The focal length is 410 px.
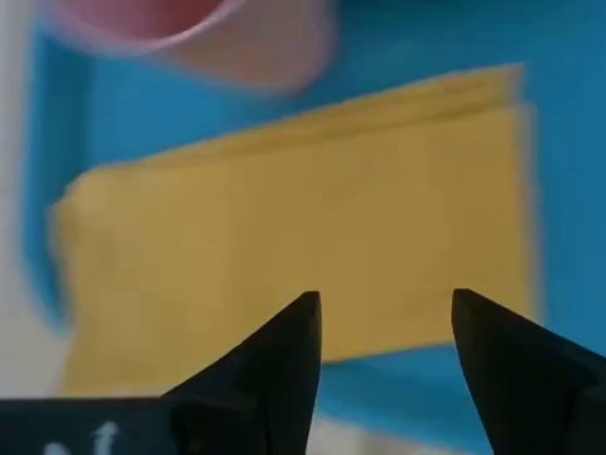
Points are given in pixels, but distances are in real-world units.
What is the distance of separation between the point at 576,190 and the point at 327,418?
171mm

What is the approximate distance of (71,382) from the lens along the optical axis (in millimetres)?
263

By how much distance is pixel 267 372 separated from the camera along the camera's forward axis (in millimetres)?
65

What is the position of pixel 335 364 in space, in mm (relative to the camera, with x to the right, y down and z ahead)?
(17, 71, 210)

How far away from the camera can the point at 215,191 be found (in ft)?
0.727

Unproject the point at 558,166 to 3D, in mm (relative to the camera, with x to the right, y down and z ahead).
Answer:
(118, -28, 177)

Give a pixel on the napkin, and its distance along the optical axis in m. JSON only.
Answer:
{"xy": [304, 216], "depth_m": 0.210}

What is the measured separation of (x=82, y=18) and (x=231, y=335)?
15.3 centimetres

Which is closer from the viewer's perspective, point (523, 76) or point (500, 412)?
point (500, 412)

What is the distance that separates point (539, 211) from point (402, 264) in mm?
69

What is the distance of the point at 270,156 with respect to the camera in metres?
0.213

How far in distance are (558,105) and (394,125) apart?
76mm

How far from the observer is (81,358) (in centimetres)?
24.2

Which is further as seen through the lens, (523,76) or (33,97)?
(33,97)

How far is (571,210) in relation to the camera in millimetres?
177

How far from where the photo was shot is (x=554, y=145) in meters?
0.177

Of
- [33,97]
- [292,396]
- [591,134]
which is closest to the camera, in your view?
[292,396]

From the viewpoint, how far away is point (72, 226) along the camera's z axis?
240 mm
